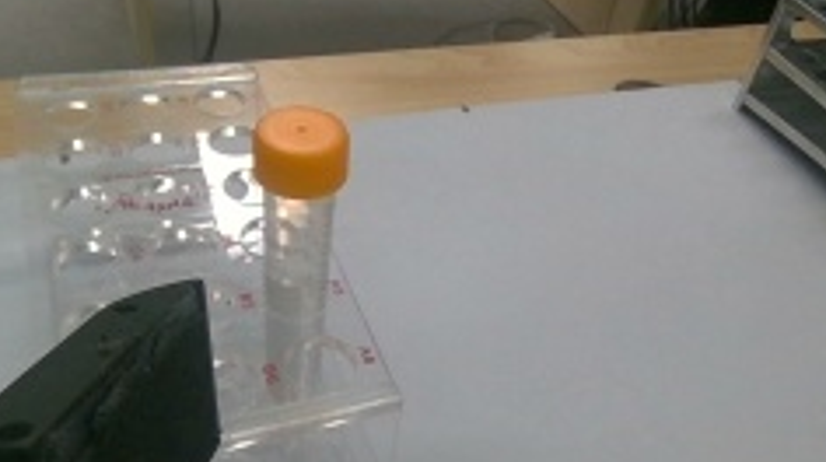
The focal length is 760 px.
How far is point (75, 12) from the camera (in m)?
1.749
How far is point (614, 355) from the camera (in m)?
0.301
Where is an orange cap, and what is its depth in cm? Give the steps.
Location: (302, 138)
Edge pixels: (253, 152), (348, 152)
Span in pixels = 348 - 253 = 95 px
True span ≈ 2.0 cm
Distance = focal length * true span / span in pixels = 760 * 2.0 / 95 = 16.0 cm
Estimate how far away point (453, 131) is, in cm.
39.5
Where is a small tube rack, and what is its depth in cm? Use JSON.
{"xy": [134, 159], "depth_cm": 23.2}
